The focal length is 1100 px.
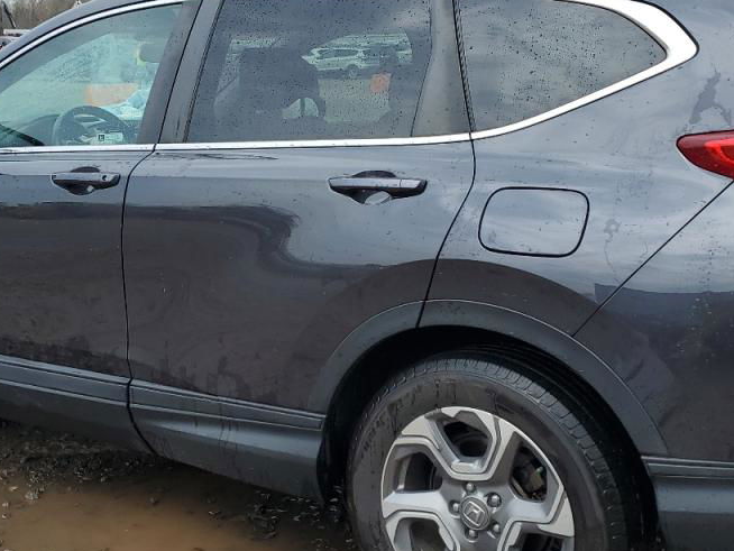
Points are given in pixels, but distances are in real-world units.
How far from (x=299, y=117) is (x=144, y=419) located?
3.52 ft

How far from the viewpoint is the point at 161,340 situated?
131 inches

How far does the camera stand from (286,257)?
119 inches

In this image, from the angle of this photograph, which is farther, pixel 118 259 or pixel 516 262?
pixel 118 259

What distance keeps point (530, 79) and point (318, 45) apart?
2.30 feet

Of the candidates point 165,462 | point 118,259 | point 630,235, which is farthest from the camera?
point 165,462

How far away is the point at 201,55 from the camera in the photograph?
133 inches

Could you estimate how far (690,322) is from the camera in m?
2.42

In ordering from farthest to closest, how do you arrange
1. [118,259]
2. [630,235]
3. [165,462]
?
1. [165,462]
2. [118,259]
3. [630,235]

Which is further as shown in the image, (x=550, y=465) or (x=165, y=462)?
(x=165, y=462)

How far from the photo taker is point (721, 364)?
2.40m

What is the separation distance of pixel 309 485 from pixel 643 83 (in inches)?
56.4

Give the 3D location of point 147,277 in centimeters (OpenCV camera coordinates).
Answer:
(-66, 1, 332)

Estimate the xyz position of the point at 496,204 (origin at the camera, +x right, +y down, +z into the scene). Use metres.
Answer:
(0.32, -0.17, 2.69)

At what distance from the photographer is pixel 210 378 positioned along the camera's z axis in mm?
3252

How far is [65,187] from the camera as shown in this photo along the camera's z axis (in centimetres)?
353

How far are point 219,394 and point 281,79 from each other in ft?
3.10

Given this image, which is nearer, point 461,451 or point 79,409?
point 461,451

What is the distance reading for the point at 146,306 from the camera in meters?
3.34

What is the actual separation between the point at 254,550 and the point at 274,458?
1.95 feet

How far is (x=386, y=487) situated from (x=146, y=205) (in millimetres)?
1115

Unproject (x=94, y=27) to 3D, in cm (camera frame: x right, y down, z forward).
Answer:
(-92, -84, 374)

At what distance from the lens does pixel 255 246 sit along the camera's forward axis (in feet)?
10.1
